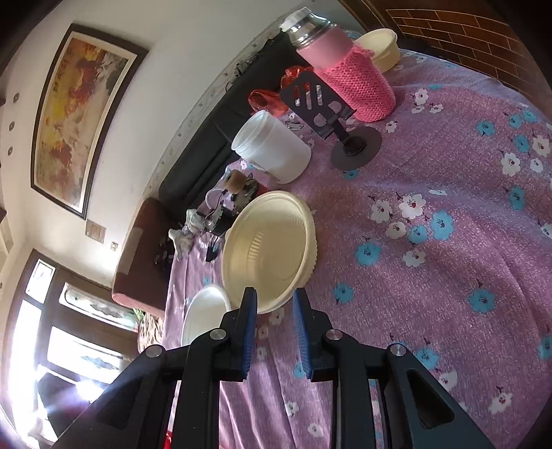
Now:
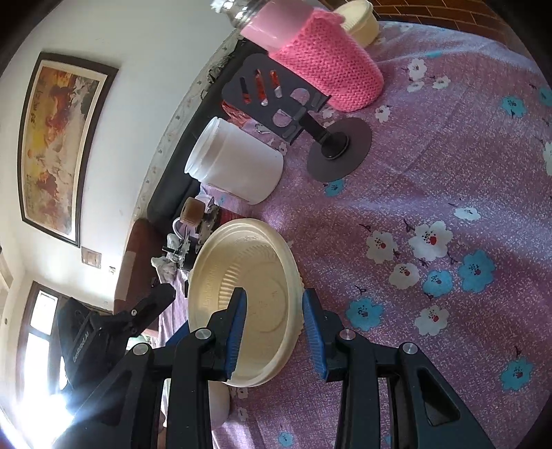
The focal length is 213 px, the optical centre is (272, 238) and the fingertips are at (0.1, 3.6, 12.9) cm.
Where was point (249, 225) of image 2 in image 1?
[284, 195]
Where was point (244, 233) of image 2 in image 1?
[278, 201]
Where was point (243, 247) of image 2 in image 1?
[275, 212]
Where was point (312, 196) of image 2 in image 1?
[334, 179]
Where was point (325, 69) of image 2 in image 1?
[354, 89]
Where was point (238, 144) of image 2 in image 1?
[280, 134]
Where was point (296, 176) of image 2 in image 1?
[321, 165]
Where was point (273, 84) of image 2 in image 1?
[317, 95]
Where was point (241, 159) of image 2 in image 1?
[281, 146]
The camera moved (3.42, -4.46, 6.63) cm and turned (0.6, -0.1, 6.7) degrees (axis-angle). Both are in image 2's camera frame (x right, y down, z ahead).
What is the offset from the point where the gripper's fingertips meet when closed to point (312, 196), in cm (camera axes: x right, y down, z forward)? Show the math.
Same point in image 1: (334, 179)
Lens distortion: too large to triangulate
Depth by eye ≈ 20.5 cm
Right of the camera ≈ 4.0 cm
Down from the camera ≈ -4.1 cm
Offset = (right, down, depth) - fingertips = (4.0, -4.1, 20.5) - (0.1, 3.6, 12.9) = (3.9, -7.7, 7.6) cm
Between the fingers? no
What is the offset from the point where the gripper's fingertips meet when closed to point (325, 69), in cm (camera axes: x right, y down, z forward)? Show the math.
Same point in image 1: (354, 89)
Lens distortion: too large to triangulate
Depth by eye ≈ 14.3 cm
Right of the camera ≈ 4.8 cm
Down from the camera ≈ -15.4 cm
Offset = (right, down, depth) - fingertips = (4.8, -15.4, 14.3) - (0.1, 3.6, 12.9) = (4.7, -19.0, 1.4) cm
Between the fingers? no
